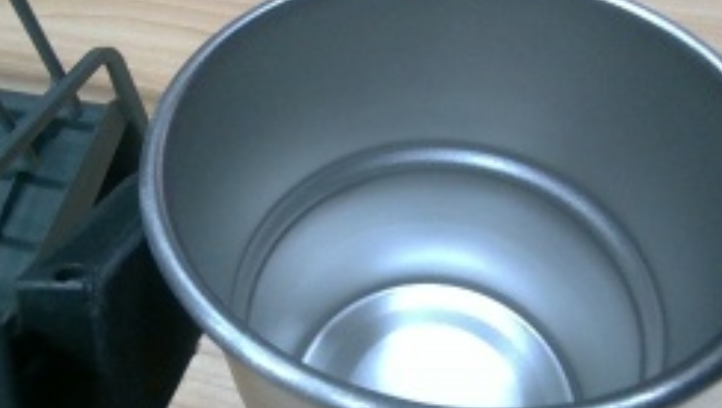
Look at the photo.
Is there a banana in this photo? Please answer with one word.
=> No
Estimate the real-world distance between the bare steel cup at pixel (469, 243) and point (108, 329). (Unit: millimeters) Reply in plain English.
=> They're about 78 millimetres apart.
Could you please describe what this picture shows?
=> An empty, shiny metal cup is seen from above on a light wood-grain surface, with a dark object and some bent metal rods to its left.
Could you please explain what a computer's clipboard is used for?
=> It temporarily holds copied or cut data so that it can be pasted somewhere else.
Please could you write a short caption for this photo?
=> Empty metal cup on a wood-grain surface
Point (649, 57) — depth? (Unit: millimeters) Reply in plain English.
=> Maybe 88 millimetres.
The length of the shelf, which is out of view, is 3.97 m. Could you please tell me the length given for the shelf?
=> 3.97 m
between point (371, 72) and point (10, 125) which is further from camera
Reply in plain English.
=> Point (10, 125) sits farther back.
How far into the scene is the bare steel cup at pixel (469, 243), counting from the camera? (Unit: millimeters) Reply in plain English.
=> Around 129 millimetres.
